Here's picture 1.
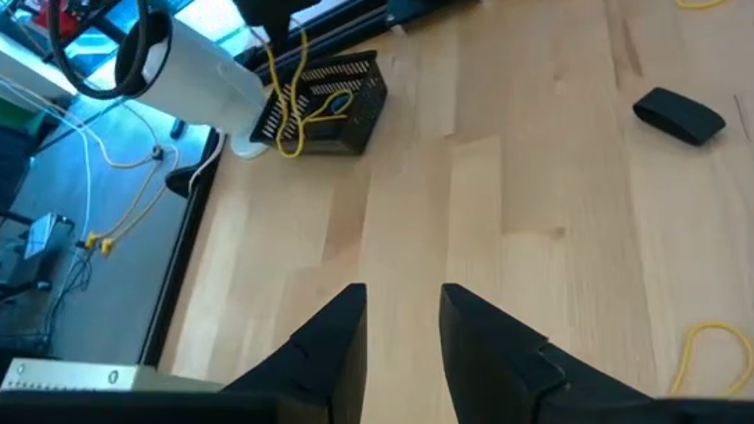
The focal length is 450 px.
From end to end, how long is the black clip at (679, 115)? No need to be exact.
5 cm.
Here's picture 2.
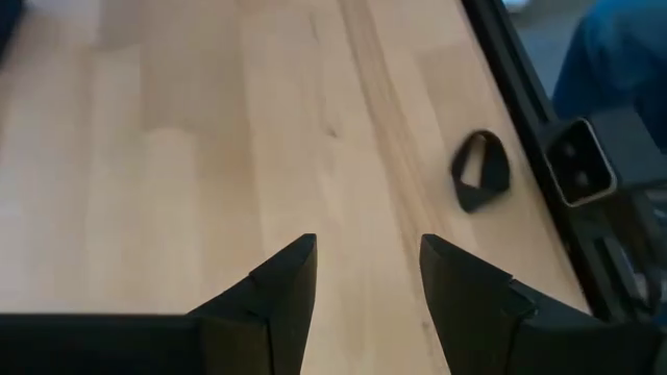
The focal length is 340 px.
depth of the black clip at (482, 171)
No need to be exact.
23 cm.
